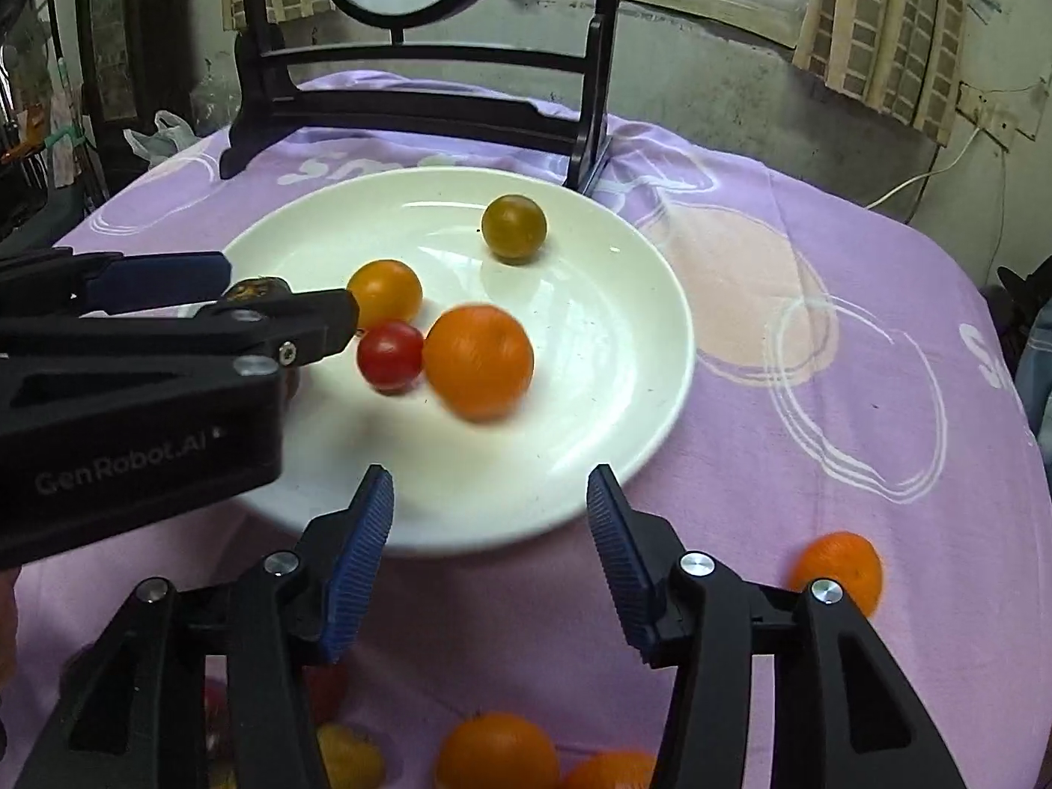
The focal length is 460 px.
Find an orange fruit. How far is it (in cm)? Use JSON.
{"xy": [478, 357], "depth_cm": 17.4}
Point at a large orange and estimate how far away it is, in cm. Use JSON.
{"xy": [844, 556], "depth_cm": 12.4}
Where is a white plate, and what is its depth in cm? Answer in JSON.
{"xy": [599, 303], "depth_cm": 24.4}
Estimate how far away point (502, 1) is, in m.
0.746
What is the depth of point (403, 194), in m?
0.292
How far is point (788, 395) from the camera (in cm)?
20.6
